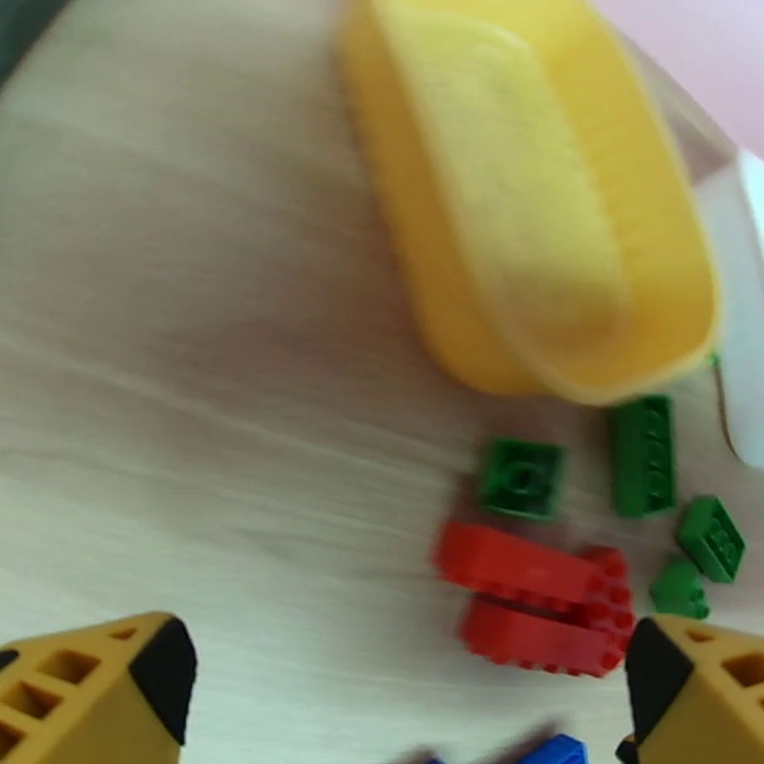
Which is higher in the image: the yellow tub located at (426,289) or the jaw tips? The yellow tub located at (426,289)
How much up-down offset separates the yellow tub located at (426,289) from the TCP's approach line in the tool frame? Up: 27 mm
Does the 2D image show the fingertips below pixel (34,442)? Yes
